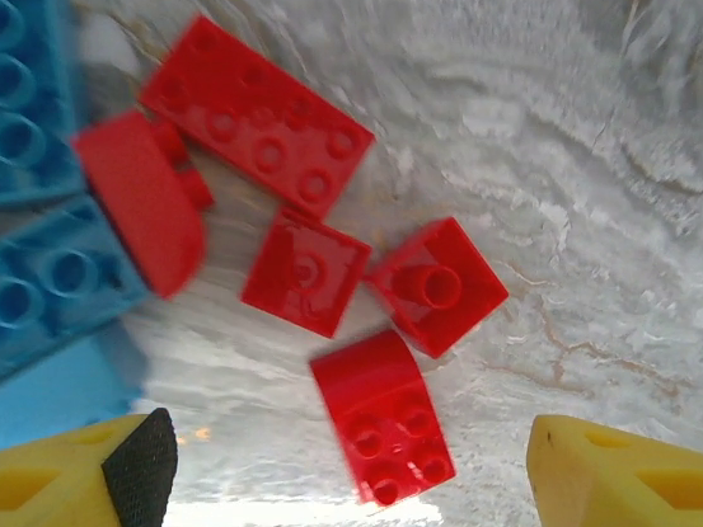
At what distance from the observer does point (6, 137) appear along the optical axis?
0.423 ft

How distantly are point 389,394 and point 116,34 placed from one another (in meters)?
0.142

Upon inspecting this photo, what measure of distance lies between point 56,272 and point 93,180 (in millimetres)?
28

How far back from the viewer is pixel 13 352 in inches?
5.15

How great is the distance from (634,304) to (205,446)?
16.6cm

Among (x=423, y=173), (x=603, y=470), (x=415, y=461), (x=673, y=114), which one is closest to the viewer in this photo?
(x=603, y=470)

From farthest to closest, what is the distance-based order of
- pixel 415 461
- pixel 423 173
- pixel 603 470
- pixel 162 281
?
pixel 423 173 → pixel 415 461 → pixel 162 281 → pixel 603 470

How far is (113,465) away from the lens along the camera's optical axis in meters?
0.072

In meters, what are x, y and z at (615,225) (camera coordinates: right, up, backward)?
(0.101, 0.015, -0.191)

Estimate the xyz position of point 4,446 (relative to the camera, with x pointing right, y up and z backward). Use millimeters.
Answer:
(-86, -45, -121)

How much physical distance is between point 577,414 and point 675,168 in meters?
0.104

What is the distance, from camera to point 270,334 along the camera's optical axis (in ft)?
0.540

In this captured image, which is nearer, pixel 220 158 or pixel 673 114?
pixel 220 158

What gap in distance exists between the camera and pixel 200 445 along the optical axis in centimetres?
16.0

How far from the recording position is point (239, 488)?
16.3cm

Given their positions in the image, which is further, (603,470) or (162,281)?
(162,281)

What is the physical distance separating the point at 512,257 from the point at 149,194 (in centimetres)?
12.5

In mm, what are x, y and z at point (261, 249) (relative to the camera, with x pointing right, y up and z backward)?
(-27, 4, -150)

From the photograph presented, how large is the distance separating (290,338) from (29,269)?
0.257 ft

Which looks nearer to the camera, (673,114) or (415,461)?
(415,461)

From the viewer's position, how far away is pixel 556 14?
0.609 ft

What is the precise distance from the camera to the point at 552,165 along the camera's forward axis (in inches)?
7.31

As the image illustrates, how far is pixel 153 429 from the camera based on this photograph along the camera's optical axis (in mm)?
85
